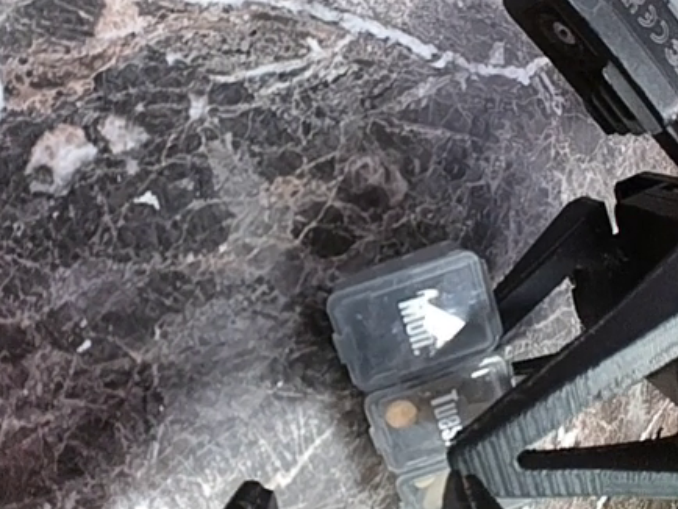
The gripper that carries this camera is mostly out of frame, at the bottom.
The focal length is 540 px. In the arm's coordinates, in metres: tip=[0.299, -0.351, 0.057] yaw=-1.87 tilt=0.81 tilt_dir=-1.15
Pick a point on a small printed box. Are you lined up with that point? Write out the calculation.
Small printed box: pixel (416, 316)
Where the gripper would land if lowered vertically: (255, 443)
Offset right in the picture ≈ 0.030 m
Offset up in the picture ≈ 0.033 m
Picture right, in the arm's axes = (cos(yaw), sin(yaw)) = (cos(-1.87), sin(-1.87)) = (-0.295, -0.956)
Picture up, in the arm's axes = (-sin(yaw), cos(yaw)) = (0.956, -0.295)
Move = offset right × picture right + offset up × picture up = 0.030 × (-0.295, -0.956) + 0.033 × (0.956, -0.295) = (0.023, -0.038) m
Target = tip + move = (0.299, -0.351) + (0.023, -0.038) = (0.322, -0.389) m
Distance to move = √(0.023² + (-0.038)²) = 0.044 m
Lined up (within 0.02 m)? 0.044 ≥ 0.02, so no
